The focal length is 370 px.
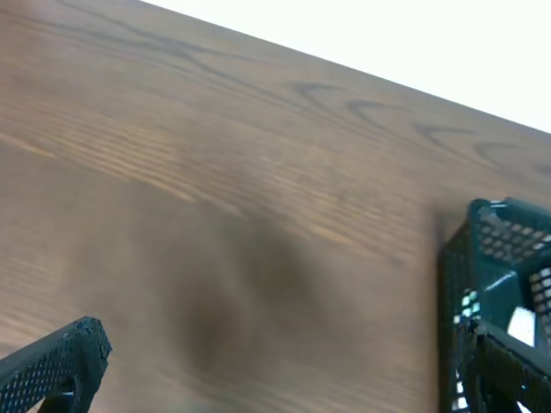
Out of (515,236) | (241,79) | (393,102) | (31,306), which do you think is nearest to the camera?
(31,306)

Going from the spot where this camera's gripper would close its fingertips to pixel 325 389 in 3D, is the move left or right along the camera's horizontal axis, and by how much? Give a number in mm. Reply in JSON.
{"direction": "right", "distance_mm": 44}

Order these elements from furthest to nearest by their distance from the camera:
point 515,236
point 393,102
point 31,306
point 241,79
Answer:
point 393,102 > point 241,79 > point 515,236 > point 31,306

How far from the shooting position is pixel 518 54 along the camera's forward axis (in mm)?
541

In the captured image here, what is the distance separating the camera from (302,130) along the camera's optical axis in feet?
1.665

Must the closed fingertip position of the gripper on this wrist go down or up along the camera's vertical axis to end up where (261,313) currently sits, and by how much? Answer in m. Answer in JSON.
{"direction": "down", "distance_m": 0.068}

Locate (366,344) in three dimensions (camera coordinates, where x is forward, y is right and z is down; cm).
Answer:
(35.6, 8.7, 13.3)

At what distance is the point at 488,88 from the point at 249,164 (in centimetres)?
42.2

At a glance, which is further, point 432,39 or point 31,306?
point 432,39

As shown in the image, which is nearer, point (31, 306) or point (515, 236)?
point (31, 306)

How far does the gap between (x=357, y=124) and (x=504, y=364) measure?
49.2cm

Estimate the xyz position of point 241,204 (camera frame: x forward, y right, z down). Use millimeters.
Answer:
(419, -38, -2)

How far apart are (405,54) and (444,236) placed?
0.994 feet

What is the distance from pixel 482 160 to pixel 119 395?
0.546m

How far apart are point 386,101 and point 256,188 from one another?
11.14 inches

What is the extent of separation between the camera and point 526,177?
54.6 centimetres

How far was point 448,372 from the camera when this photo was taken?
1.104 ft

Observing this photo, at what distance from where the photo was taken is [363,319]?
370 millimetres

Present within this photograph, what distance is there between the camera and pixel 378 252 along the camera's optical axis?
1.372 feet

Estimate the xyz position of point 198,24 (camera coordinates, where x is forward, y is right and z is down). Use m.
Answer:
(0.602, -0.126, -0.294)

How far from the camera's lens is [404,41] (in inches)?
22.16

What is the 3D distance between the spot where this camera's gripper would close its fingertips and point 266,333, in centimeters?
26.3

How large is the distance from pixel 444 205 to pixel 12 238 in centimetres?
48.6

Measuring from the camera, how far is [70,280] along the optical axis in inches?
13.23

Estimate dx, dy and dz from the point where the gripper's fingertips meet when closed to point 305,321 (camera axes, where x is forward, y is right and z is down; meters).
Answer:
(0.263, 0.030, 0.077)

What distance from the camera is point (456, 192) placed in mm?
499

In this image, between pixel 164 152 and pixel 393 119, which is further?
pixel 393 119
